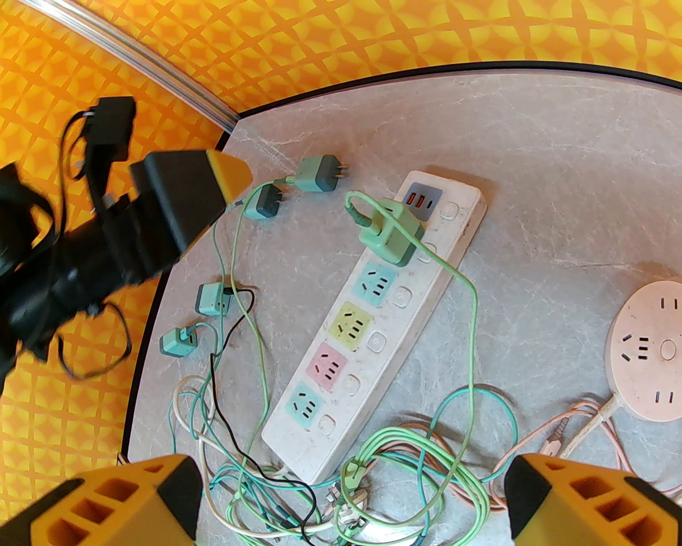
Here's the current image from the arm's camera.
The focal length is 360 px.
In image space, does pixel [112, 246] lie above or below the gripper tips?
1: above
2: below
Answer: 1
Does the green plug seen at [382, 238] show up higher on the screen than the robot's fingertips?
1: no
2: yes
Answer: 2
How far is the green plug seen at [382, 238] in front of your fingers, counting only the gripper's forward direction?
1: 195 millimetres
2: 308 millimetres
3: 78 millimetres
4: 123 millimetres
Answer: 1
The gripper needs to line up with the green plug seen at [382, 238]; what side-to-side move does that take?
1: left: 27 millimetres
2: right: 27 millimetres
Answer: 2
